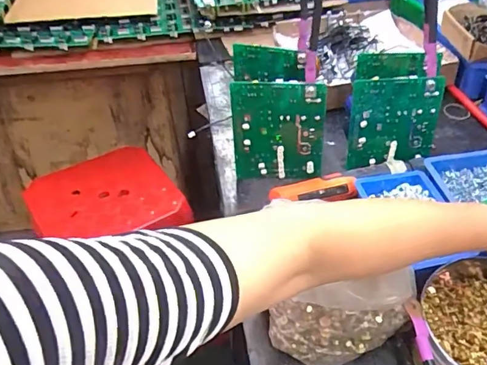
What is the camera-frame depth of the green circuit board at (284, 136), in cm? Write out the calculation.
Opposite edges: (278, 82), (278, 178)
Actual size parallel to the image plane ≈ 13.0 cm
Apparent size = 178 − 82 = 96 px
Focal length ≈ 470 px
Depth = focal length × actual size / apparent size = 470 × 13.0 / 96 = 63.6 cm
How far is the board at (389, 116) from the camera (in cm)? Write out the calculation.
Opposite edges: (349, 121), (438, 121)
Actual size parallel to the image plane ≈ 12.2 cm
Apparent size = 438 − 349 = 89 px
Depth = focal length × actual size / apparent size = 470 × 12.2 / 89 = 64.4 cm
